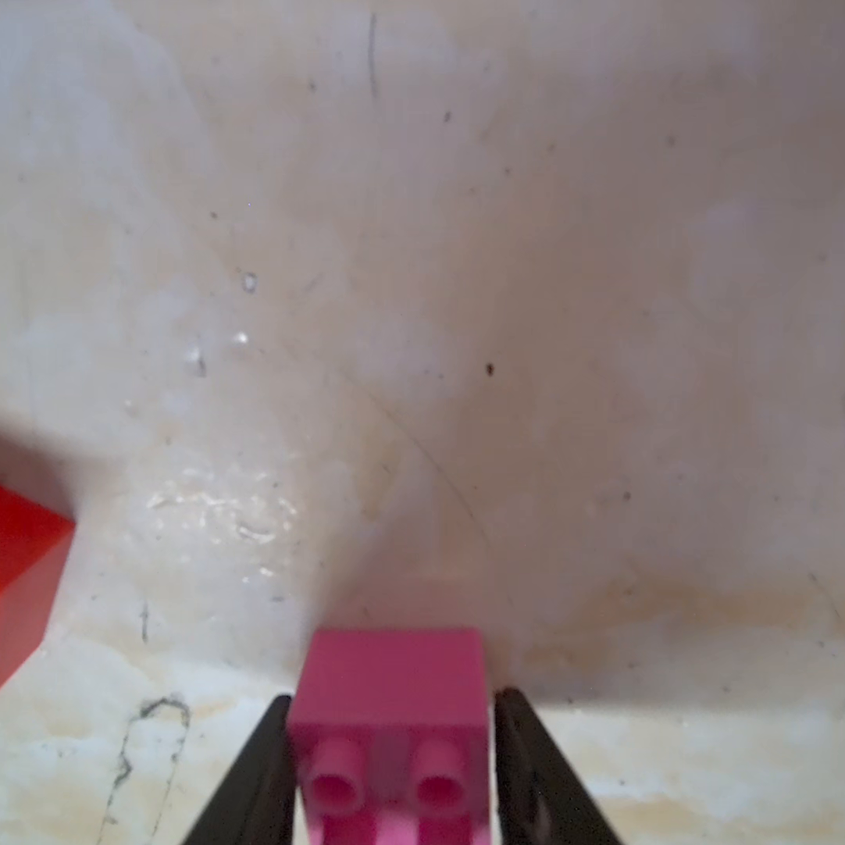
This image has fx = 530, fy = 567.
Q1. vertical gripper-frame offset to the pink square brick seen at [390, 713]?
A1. Up: 15 mm

